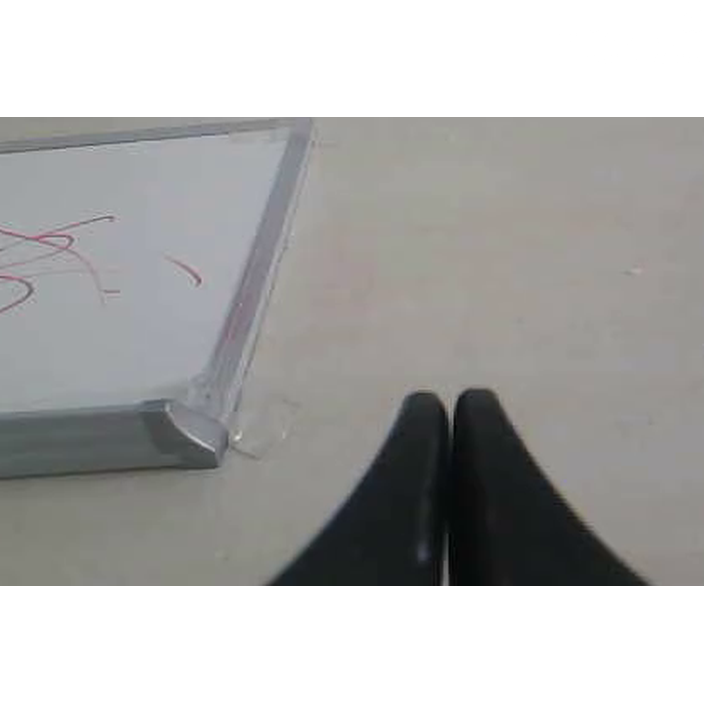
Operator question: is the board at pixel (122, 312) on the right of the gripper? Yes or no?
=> No.
